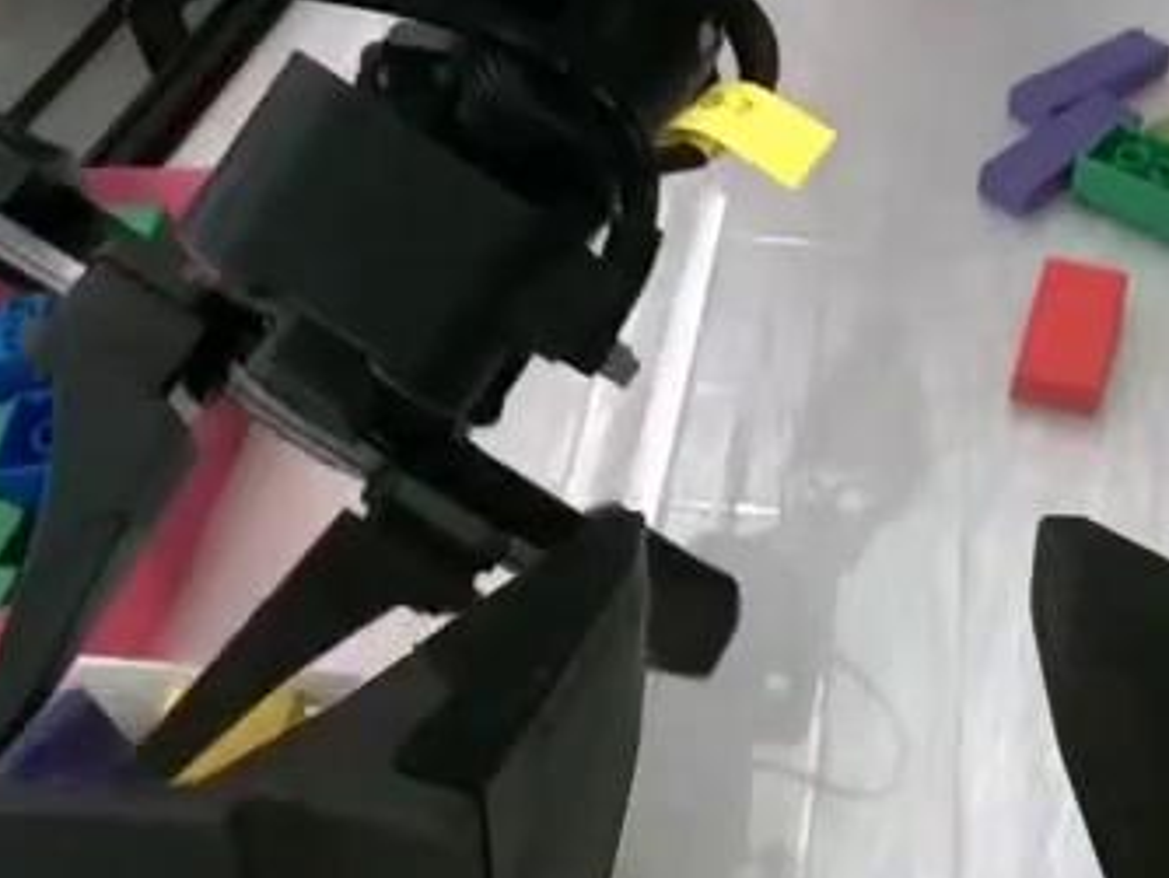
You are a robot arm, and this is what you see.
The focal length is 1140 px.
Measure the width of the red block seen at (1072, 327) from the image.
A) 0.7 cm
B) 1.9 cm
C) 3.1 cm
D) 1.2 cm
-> C)
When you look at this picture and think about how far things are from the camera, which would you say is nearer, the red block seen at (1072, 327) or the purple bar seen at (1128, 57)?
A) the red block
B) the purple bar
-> A)
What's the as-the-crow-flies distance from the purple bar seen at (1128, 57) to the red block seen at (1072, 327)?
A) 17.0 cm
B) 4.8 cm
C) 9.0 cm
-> A)
